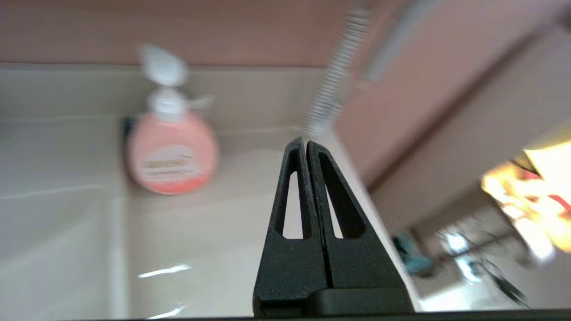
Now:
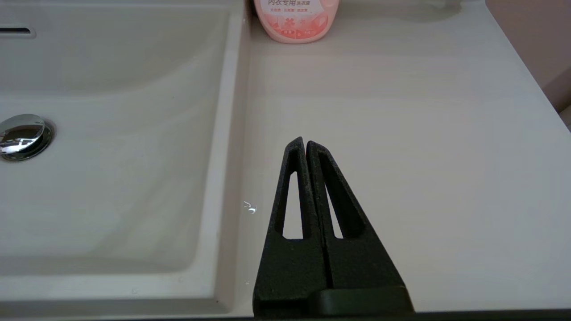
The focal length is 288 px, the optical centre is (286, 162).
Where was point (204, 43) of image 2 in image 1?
[81, 216]
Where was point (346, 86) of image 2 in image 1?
[231, 235]
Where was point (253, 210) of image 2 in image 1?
out of view
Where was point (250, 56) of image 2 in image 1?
[134, 217]
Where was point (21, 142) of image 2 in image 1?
out of view
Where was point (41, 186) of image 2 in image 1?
out of view
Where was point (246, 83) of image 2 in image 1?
[135, 256]
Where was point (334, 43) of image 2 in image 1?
[215, 187]
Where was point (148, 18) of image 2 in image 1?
[4, 209]
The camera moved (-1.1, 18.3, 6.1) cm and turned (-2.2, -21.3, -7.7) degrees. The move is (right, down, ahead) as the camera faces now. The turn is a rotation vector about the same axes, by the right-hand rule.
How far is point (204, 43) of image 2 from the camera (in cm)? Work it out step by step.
In image 1: (81, 216)
Lens distortion: small
With the camera's turn undone = (81, 216) rotated by (2.2, 21.3, 7.7) degrees = (210, 180)
Parallax in y = 180 - 43 = 137 px
Pixels from centre = 180 - 162 = 18 px
Depth = (focal length * move down - pixels from centre * move ahead) / parallax = (288 * 18.3 - 18 * 6.1) / 137 = (5270.4 - 109.8) / 137 = 5160.6 / 137 = 37.7 cm
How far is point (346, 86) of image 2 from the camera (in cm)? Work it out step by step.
In image 1: (231, 235)
Lens distortion: small
With the camera's turn undone = (231, 235) rotated by (2.2, 21.3, 7.7) degrees = (331, 222)
Parallax in y = 222 - 86 = 136 px
Pixels from centre = 222 - 162 = 60 px
Depth = (focal length * move down - pixels from centre * move ahead) / parallax = (288 * 18.3 - 60 * 6.1) / 136 = (5270.4 - 366) / 136 = 4904.4 / 136 = 36.1 cm
